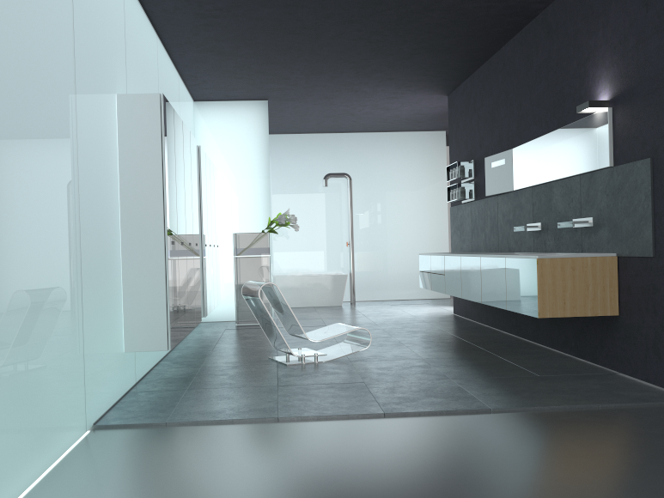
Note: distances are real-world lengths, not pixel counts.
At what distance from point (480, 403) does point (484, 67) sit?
6.52 m

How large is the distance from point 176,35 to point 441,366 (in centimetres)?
496

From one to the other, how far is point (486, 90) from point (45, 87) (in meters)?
7.61

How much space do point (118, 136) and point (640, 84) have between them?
4.40 metres

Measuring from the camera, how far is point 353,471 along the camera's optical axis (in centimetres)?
413

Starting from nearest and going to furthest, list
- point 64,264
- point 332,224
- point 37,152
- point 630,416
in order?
point 37,152 < point 64,264 < point 630,416 < point 332,224

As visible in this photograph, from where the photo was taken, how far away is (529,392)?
6105 mm

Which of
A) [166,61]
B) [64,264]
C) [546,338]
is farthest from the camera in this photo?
[166,61]

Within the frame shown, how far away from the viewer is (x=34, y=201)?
419 cm

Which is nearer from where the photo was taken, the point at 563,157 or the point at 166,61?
the point at 563,157

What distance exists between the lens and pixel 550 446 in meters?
4.54

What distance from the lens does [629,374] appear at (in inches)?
264

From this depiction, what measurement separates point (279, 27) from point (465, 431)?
18.4ft

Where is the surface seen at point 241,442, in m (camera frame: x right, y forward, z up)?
(-0.57, 4.82, -1.23)

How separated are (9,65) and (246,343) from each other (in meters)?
6.38

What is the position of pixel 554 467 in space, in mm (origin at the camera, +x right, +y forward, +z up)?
(1201, 4122, -1181)

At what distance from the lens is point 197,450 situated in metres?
4.66

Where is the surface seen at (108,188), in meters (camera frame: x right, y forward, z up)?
(-1.79, 6.09, 0.49)

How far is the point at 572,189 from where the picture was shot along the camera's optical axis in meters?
7.81

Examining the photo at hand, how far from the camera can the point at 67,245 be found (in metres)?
4.83

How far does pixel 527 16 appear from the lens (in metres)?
8.78

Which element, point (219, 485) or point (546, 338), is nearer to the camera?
point (219, 485)

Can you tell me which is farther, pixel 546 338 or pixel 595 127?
pixel 546 338
